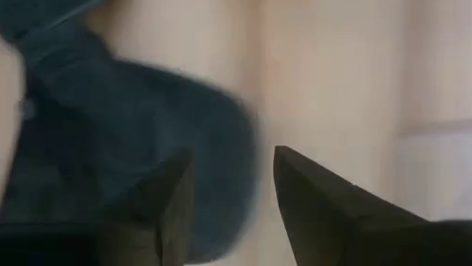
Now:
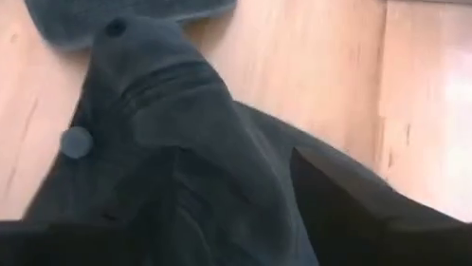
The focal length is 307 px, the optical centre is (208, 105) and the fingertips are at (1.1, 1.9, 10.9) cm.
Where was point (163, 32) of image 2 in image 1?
[64, 37]
